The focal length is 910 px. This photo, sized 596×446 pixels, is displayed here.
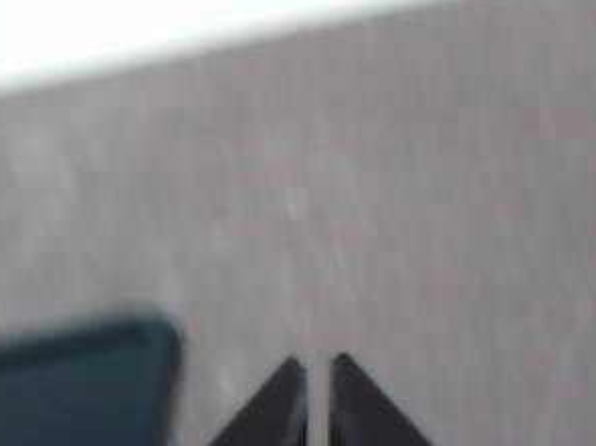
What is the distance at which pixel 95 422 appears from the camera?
0.382m

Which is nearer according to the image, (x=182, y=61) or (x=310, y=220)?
(x=310, y=220)

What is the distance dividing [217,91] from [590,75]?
262 millimetres

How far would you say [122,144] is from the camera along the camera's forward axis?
0.621 metres

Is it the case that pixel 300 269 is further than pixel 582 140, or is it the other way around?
pixel 582 140

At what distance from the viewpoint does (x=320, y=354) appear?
0.392 meters

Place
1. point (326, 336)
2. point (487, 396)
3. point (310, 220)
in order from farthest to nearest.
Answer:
point (310, 220) > point (326, 336) > point (487, 396)

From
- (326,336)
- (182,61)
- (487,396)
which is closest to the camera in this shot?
(487,396)

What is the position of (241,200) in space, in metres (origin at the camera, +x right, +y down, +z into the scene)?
(-0.032, -0.013, 0.518)

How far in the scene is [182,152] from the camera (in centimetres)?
59.0

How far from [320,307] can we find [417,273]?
48 mm

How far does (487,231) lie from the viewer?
43.8 centimetres

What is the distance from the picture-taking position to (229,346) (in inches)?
16.13

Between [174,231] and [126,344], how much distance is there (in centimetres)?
9.9

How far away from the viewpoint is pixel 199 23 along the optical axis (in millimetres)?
716

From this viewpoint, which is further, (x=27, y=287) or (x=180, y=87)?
(x=180, y=87)

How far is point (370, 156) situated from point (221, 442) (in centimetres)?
43.7

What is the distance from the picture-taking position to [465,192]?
471 mm

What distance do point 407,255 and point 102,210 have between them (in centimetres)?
20.2

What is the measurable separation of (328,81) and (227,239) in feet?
0.627

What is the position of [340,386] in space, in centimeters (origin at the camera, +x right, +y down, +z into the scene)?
(0.5, 2.0, 11.2)

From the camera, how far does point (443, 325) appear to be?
0.389m

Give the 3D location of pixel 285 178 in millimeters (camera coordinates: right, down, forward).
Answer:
(-7, -26, 527)
